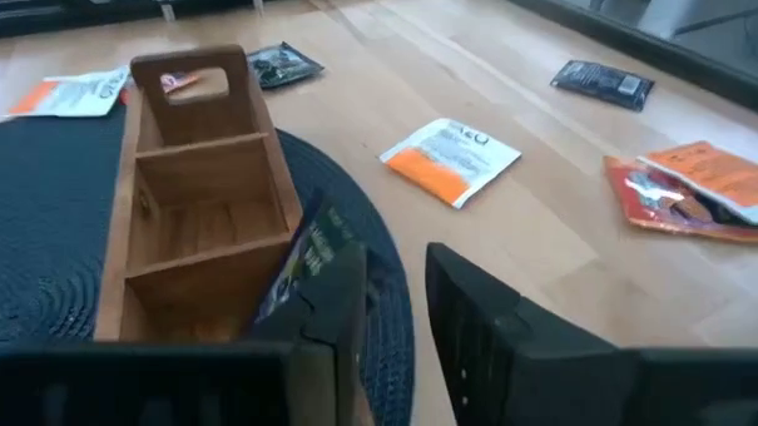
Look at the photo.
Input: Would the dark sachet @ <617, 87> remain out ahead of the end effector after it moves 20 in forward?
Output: No
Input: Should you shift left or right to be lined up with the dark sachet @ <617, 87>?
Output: Right
